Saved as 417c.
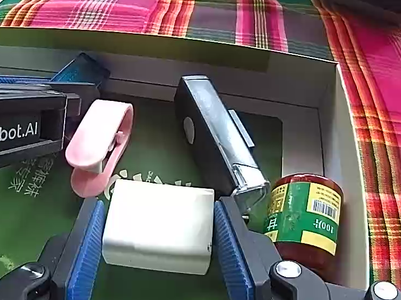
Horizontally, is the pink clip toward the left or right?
left
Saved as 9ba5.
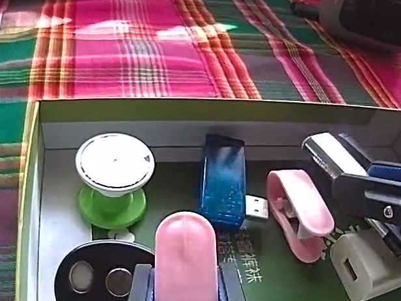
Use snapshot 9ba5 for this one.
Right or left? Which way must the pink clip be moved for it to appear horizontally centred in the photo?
left
